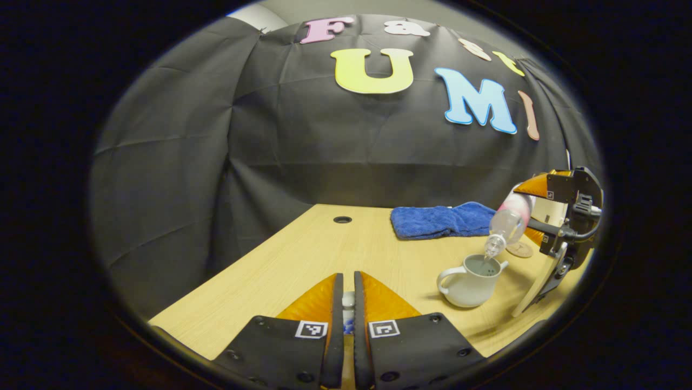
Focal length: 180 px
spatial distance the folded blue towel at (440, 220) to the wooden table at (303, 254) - 36.6 cm
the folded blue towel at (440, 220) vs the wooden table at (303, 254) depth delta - 8.5 cm
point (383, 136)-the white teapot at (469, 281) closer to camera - the white teapot at (469, 281)
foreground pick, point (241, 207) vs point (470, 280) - point (470, 280)
